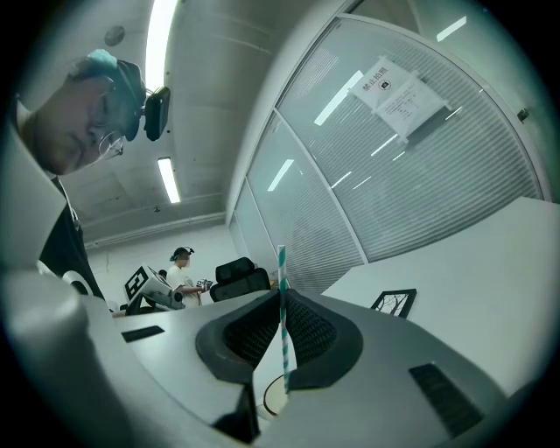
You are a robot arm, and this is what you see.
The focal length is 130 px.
For the point at (199, 113) versus the point at (331, 142), closer to the camera is the point at (331, 142).
Comparing the point at (288, 275) and the point at (222, 171), the more distant object is the point at (222, 171).
From the point at (365, 304) to the point at (260, 104) it is 203 centimeters.
Comparing the point at (260, 104) and the point at (365, 304), the more distant object is the point at (260, 104).
The distance between the lens and the point at (224, 188) is 313 centimeters.
Taking depth into account, the point at (331, 142) and the point at (222, 171) are 290 centimeters apart.
